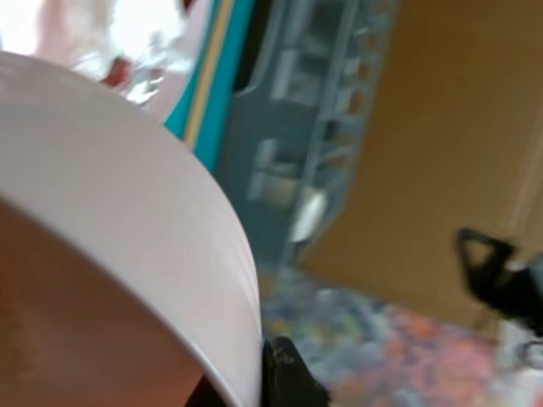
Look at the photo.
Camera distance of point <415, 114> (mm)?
Around 1033 millimetres
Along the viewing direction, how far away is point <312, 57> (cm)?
Around 45.3 centimetres
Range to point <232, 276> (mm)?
Around 86 millimetres
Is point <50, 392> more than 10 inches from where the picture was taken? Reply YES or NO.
NO
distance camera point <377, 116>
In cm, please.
Around 105.0 centimetres
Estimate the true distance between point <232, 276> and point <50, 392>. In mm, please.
Around 78 millimetres
